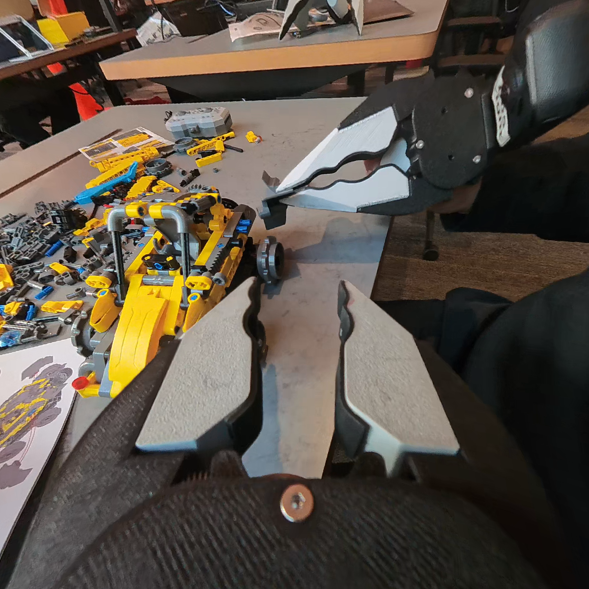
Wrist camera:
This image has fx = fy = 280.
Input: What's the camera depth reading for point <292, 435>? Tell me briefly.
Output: About 159 mm from the camera.
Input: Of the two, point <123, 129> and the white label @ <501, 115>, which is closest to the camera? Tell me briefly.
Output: That's the white label @ <501, 115>.
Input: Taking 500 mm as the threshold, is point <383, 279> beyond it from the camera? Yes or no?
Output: Yes.
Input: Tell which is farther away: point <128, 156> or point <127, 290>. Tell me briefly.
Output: Point <128, 156>, it's more distant.
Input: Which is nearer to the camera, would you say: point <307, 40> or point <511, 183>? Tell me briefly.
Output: Going with point <511, 183>.
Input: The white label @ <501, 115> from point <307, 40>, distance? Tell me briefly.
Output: It's about 533 mm.
